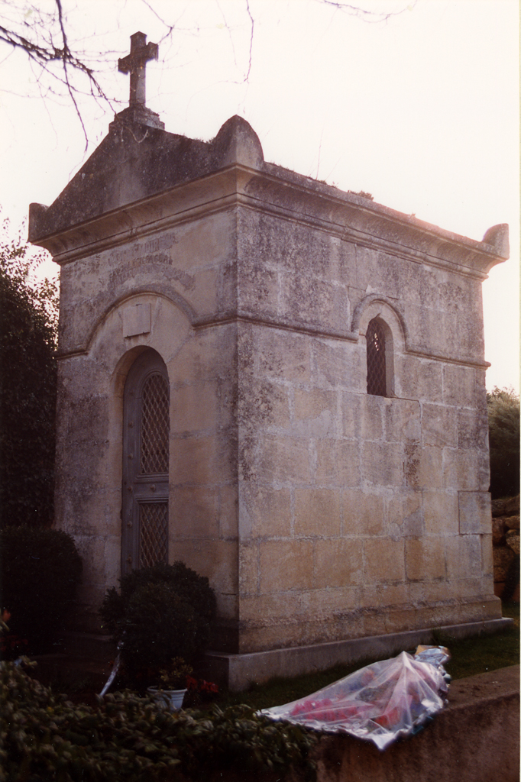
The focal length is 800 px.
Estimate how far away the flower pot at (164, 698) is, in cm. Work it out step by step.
Endpoints: (147, 690), (186, 691)
Physical size ≈ 26.9 cm
Size in the image = √((186 − 147)² + (691 − 690)²) = 39 px
Depth = focal length × physical size / size in the image = 800 × 26.9 / 39 = 551.8 cm
